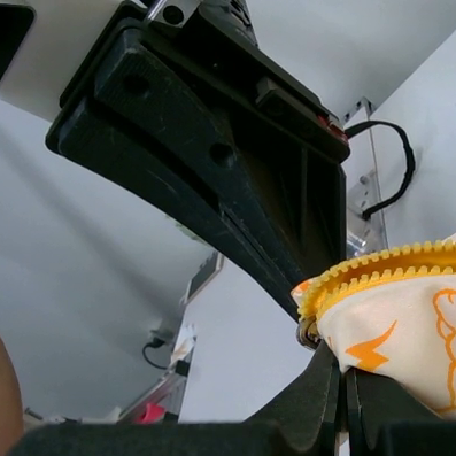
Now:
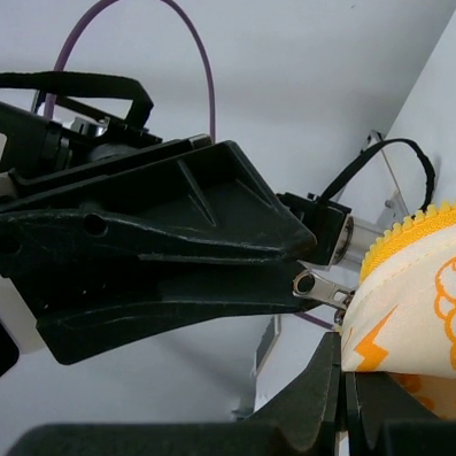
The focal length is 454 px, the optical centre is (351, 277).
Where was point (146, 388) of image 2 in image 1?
[65, 288]
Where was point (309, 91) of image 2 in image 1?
[312, 39]
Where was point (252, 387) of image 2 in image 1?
[178, 313]
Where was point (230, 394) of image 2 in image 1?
[151, 312]
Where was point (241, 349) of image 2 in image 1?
[174, 274]
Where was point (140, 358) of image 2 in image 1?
[66, 258]
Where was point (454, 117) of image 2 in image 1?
[447, 119]
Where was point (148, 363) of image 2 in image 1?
[74, 264]
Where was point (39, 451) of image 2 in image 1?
on the gripper
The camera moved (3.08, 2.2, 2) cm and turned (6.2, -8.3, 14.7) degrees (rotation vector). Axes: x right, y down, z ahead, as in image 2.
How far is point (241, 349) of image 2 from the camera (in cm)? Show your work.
In image 1: (174, 274)
Lens distortion: small
Without the rotation = (174, 274) rotated by (-6.2, 8.3, -14.7) degrees = (255, 357)
Shift in x = 255 - 241 = 14 px
Pixels from centre = 255 - 351 = -96 px
Depth = (focal length * move right - pixels from centre * move ahead) / shift = (454 * 3.08 - (-96) * 2) / 14 = (1398.32 - (-192)) / 14 = 1590.32 / 14 = 113.6 cm
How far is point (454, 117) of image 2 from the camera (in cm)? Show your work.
In image 1: (447, 119)
Lens distortion: small
Without the rotation = (447, 119) rotated by (-6.2, 8.3, -14.7) degrees = (475, 140)
Shift in y = 140 - 117 = 23 px
Pixels from centre = 140 - 277 = -137 px
Depth = (focal length * move down - pixels from centre * move ahead) / shift = (454 * 2.2 - (-137) * 2) / 23 = (998.8 - (-274)) / 23 = 1272.8 / 23 = 55.3 cm
